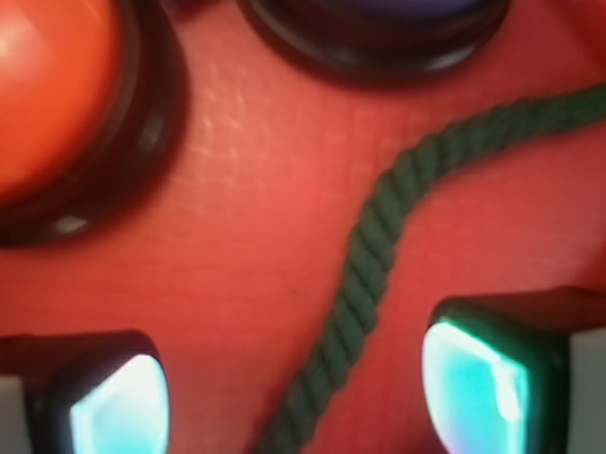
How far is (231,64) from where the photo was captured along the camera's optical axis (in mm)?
102

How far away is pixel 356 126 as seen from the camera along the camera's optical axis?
10.4 cm

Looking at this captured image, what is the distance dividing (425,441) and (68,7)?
143 mm

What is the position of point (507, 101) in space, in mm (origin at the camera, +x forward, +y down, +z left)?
(106, -39, -64)

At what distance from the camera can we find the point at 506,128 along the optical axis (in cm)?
10.2

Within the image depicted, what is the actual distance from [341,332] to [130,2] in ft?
0.321

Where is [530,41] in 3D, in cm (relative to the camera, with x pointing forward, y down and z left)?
(11.0, -6.2, -7.6)

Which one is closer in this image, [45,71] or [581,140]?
[45,71]

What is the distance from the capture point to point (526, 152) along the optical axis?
108 millimetres

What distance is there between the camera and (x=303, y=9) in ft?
0.287

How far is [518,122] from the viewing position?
0.102 m

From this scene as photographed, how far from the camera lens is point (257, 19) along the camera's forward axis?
0.322 feet

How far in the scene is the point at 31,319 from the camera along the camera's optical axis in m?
0.095

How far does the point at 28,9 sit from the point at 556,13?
15.5 cm

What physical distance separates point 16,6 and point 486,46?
0.418 feet

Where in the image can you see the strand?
[377,238]

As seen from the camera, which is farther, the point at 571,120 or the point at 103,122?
the point at 571,120
